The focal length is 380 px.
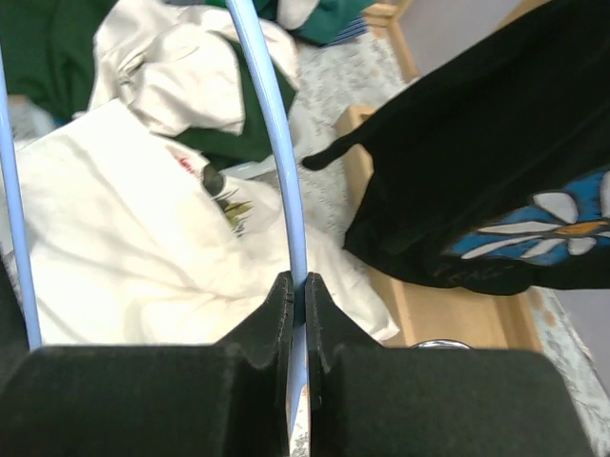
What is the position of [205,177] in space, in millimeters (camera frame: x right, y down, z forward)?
(-94, -52, 353)

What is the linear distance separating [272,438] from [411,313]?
0.496 meters

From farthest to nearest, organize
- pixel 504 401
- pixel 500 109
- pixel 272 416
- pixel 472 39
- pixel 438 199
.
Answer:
pixel 472 39 → pixel 438 199 → pixel 500 109 → pixel 272 416 → pixel 504 401

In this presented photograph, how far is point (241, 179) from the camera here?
0.396m

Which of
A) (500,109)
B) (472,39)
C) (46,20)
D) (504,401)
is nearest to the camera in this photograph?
(504,401)

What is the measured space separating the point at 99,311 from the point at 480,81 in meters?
0.346

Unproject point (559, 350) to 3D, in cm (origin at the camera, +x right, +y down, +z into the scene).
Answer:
(42.8, 20.0, 62.5)

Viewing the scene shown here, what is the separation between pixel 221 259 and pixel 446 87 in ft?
0.856

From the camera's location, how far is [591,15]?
169mm

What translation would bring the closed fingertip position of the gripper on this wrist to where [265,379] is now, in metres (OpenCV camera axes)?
(-0.003, -0.001, -0.104)

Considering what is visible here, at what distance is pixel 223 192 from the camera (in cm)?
36.6

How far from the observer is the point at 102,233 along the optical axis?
31.2cm

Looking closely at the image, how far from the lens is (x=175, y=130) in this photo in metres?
0.359

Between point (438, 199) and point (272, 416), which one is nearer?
point (272, 416)

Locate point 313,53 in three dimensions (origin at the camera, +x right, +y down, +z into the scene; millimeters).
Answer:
(13, -308, 640)

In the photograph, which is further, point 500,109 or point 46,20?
point 46,20

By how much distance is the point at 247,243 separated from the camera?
443 mm

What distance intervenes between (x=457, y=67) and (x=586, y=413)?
664 millimetres

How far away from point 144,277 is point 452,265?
13.60 inches

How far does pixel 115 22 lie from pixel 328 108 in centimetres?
33.4

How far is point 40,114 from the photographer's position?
13.35 inches

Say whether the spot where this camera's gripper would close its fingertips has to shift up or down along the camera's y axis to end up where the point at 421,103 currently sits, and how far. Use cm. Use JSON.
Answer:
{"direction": "up", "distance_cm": 10.0}

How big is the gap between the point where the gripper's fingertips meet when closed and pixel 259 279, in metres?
0.284

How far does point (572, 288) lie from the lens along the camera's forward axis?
53.4 centimetres

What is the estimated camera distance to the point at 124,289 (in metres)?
0.351

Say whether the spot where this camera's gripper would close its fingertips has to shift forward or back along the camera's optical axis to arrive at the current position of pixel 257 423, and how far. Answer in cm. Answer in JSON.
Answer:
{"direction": "back", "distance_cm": 9.3}

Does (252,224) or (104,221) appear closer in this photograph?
(104,221)
